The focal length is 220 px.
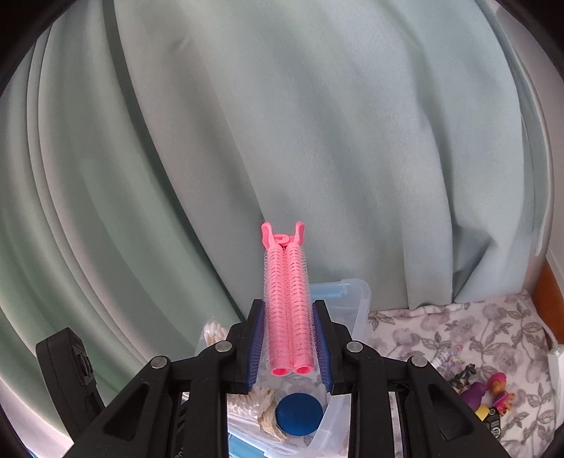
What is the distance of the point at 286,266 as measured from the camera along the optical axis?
134 mm

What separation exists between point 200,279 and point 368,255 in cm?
31.3

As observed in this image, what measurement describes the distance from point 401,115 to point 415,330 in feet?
1.301

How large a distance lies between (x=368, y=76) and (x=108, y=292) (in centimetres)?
44.3

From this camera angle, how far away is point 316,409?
11.15 inches

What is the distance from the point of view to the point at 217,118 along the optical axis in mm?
322

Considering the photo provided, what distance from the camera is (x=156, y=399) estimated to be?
4.4cm

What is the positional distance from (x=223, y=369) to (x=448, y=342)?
1.422 ft

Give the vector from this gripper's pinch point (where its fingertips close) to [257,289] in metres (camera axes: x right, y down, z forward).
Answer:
(-0.062, 0.053, 0.330)

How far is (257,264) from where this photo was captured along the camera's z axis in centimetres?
44.3

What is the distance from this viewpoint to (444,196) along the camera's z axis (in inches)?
8.19

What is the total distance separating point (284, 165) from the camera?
0.303m

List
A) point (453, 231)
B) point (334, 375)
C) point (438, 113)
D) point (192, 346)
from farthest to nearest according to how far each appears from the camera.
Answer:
point (192, 346), point (453, 231), point (438, 113), point (334, 375)

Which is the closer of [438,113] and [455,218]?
[438,113]

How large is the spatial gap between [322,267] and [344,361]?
347 mm

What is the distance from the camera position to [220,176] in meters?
0.363

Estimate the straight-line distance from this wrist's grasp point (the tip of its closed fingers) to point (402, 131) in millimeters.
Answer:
209

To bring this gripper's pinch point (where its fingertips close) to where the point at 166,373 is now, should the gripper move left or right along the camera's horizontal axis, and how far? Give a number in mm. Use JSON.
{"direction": "left", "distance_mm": 41}

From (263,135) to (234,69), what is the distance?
11.9cm

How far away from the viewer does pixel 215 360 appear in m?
0.067

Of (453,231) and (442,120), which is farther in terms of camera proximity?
(453,231)

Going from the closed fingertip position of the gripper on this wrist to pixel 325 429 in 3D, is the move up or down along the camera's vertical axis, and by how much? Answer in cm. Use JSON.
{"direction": "down", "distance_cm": 15.6}

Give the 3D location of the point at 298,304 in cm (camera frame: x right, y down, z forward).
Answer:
(0.7, 3.0, 11.5)

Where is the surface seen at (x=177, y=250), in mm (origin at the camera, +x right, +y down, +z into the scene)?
(-191, 4, 350)

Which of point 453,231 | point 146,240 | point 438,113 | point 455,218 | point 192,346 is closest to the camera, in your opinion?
point 438,113

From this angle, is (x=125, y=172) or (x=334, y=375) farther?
(x=125, y=172)

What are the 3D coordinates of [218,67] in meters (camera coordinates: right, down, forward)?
(-0.102, -0.279, 0.234)
